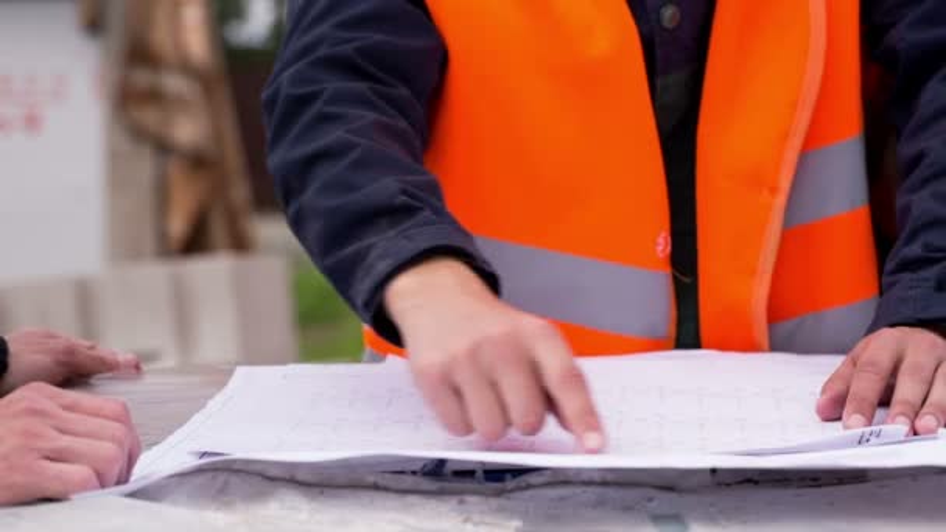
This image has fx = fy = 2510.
(1) Guess how far point <690, 13> is from the lens. (Unit: m)
Solution: 2.33
(2) Give me the range from the camera to the jacket cuff at <408, 259>. (Unit: m)
Solution: 1.99
(3) What's the camera depth reading for point <607, 111> in m?
Solution: 2.33
(4) What distance separates point <84, 455> from the camera in m?
Solution: 1.87
